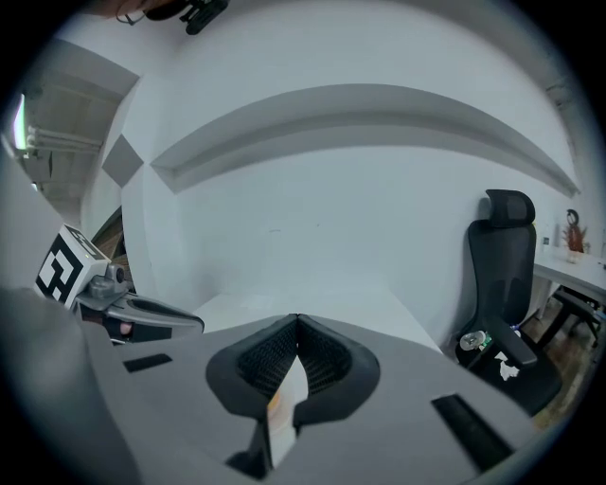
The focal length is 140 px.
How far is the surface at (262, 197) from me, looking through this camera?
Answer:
Roughly 53.9 cm.
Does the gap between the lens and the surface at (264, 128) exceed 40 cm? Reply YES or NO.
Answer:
YES.
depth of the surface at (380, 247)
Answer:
Roughly 49.0 cm.
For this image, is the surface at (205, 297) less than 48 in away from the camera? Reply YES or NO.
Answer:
YES.
